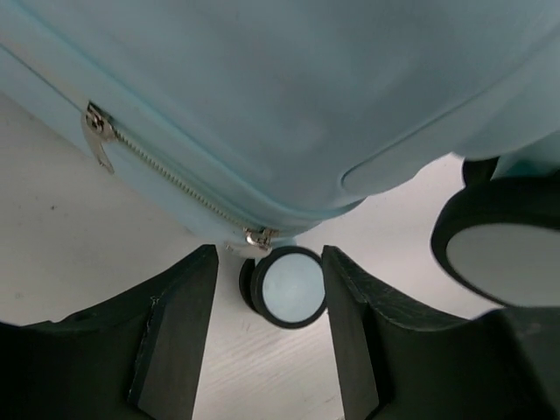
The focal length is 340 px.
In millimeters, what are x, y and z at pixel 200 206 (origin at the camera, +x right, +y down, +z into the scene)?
(-32, -2, 137)

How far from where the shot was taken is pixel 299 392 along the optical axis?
0.853 feet

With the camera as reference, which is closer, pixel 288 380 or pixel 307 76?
pixel 307 76

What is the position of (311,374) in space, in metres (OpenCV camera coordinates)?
(0.024, 0.128, 0.266)

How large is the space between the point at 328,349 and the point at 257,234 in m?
0.183

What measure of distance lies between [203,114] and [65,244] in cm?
17.4

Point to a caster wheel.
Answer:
[289, 286]

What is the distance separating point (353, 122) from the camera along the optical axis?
7.7cm

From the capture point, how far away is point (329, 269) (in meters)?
0.128

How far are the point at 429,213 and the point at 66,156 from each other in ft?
1.065

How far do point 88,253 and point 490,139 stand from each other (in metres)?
0.231

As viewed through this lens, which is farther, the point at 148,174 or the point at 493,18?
the point at 148,174

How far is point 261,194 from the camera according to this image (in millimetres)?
114

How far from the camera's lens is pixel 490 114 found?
0.065 metres

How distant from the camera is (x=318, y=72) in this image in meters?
0.071

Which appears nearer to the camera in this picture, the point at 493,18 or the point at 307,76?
the point at 493,18

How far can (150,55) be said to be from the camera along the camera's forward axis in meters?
0.089

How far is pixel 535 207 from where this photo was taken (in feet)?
0.269
